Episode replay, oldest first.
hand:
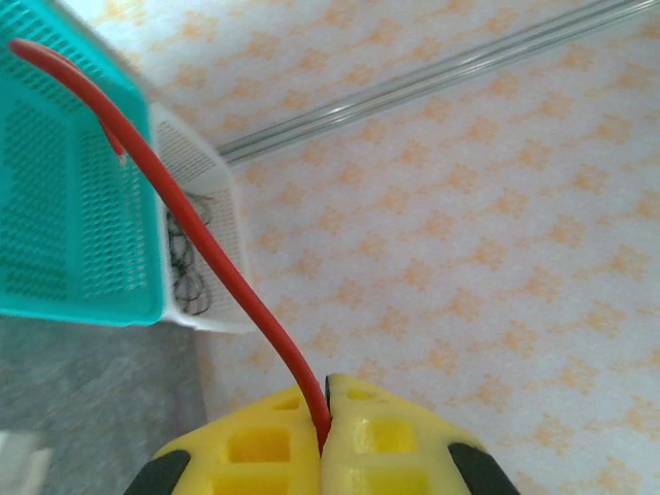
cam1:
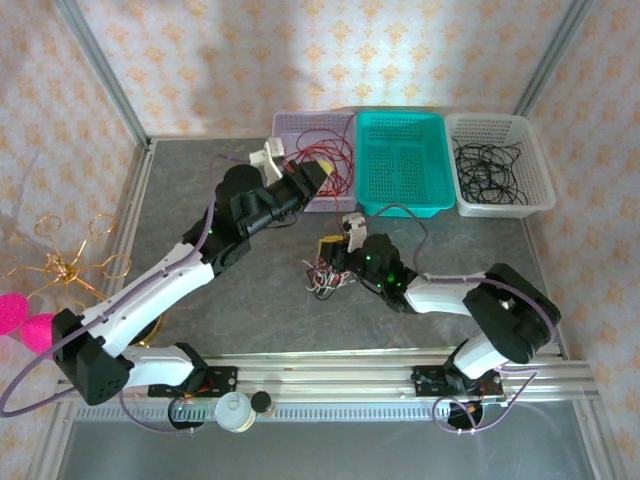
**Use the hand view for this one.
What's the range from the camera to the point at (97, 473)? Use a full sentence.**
The camera sees the point at (97, 473) at a depth of 18.0 in.

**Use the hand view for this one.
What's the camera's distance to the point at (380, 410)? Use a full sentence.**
The z-distance from the camera to the point at (380, 410) is 2.9 in.

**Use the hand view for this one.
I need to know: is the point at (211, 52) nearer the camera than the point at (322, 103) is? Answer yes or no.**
Yes

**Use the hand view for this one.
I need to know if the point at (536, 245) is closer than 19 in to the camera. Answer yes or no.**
No

